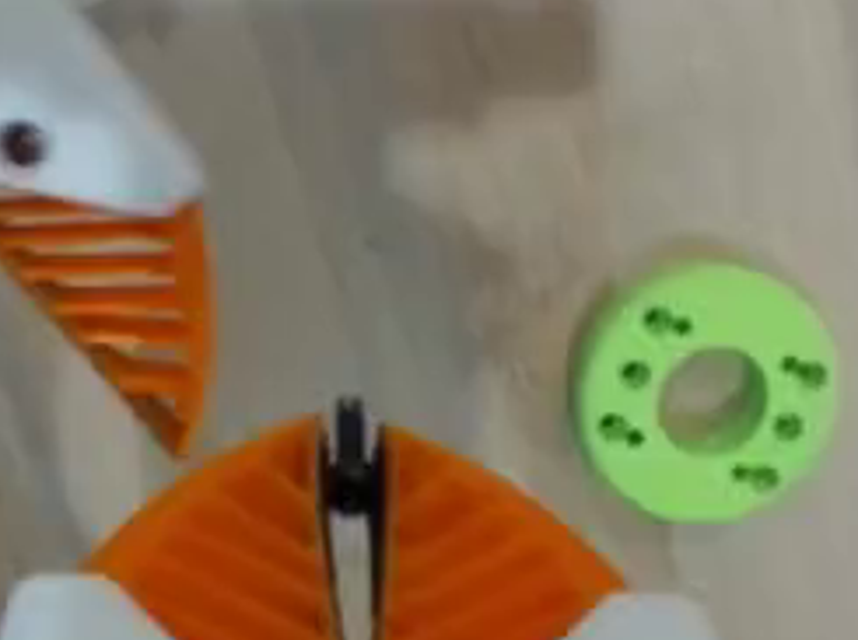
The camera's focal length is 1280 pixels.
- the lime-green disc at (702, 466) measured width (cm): 8.8
